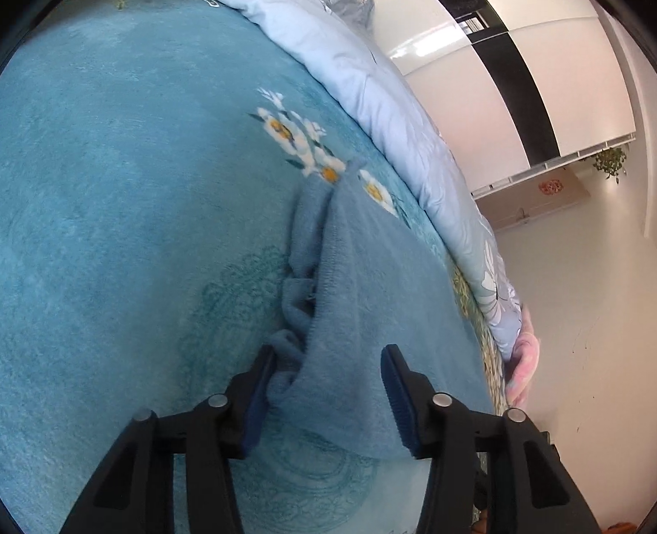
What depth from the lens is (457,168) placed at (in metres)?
0.647

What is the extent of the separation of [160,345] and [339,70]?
0.377 meters

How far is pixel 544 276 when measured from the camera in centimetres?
194.0

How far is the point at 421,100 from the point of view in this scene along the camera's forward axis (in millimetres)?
1318

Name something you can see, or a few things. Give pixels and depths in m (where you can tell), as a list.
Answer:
- blue fleece garment (385, 298)
- pale blue floral duvet (398, 119): 0.346 m

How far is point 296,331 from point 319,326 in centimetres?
1.7

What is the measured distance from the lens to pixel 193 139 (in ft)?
0.432

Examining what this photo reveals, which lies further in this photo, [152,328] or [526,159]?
[526,159]

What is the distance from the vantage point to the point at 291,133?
0.216 m

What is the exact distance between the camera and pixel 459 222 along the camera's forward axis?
1.449 feet

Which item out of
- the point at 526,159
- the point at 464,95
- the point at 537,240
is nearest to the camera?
the point at 464,95

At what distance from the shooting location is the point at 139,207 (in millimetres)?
96

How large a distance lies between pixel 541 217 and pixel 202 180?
342.9 cm

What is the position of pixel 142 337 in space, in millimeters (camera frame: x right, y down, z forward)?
(-73, 26, 82)

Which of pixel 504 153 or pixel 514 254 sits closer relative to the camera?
pixel 504 153

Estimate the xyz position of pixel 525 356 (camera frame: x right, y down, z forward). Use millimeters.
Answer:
(657, 283, 650)

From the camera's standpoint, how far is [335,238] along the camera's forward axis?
0.155 m

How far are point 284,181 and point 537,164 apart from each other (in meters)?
2.052
